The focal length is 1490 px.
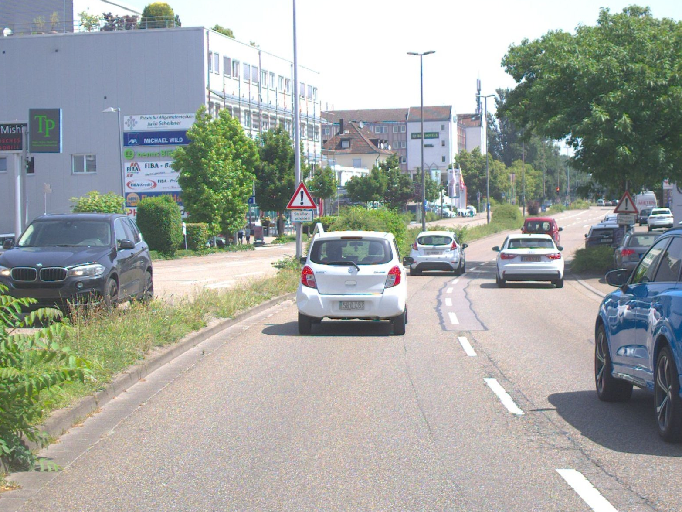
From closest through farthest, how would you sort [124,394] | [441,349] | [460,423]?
[460,423], [124,394], [441,349]

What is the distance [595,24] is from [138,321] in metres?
41.3

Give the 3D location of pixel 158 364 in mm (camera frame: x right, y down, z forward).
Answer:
(-1902, 1128, 15567)

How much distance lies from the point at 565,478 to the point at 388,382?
5.83 m

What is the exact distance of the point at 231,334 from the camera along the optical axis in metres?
21.2

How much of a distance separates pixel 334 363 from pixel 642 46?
32083 millimetres

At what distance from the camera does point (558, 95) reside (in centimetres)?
4996

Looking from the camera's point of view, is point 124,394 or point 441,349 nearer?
point 124,394

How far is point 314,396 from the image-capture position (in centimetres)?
1378

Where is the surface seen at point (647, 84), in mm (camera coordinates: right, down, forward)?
(9325, -5178, 45490)

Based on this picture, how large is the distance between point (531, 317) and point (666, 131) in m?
21.4

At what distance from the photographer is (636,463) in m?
9.90

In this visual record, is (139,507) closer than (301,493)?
Yes

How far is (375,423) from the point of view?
11.8m

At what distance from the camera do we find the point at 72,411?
11.5 meters

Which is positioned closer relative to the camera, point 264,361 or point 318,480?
point 318,480

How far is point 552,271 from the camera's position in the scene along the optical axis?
3814 centimetres

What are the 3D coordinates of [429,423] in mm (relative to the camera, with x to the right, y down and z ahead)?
(707, 1329, 11982)

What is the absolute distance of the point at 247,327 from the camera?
22876 mm

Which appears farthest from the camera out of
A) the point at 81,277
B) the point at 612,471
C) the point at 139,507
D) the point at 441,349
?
the point at 81,277

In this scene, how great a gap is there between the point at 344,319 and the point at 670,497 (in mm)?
12945

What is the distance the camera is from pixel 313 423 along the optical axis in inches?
462

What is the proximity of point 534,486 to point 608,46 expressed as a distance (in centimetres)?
3921
